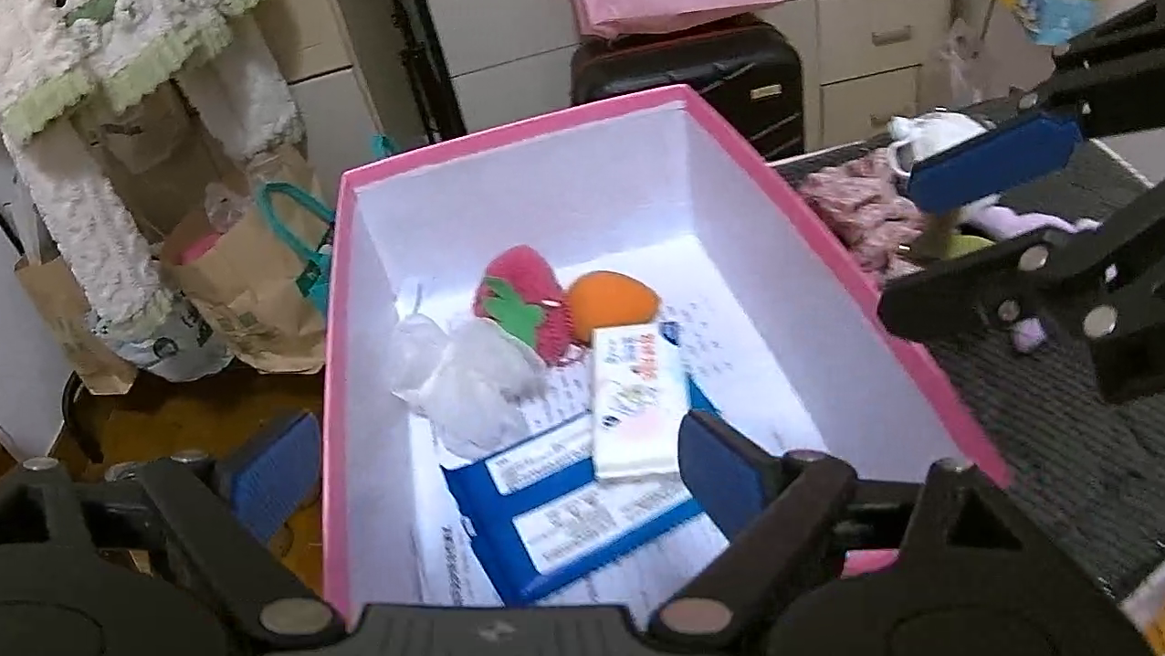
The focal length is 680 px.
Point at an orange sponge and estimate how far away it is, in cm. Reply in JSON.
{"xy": [612, 300], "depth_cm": 35.9}
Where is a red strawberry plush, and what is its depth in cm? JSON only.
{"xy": [525, 295], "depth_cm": 35.9}
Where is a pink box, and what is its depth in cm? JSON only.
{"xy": [831, 245], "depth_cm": 24.5}
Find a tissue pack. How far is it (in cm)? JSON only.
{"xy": [639, 405], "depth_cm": 29.2}
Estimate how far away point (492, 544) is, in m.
0.280
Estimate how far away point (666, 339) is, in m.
0.315
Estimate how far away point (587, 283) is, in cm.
36.7
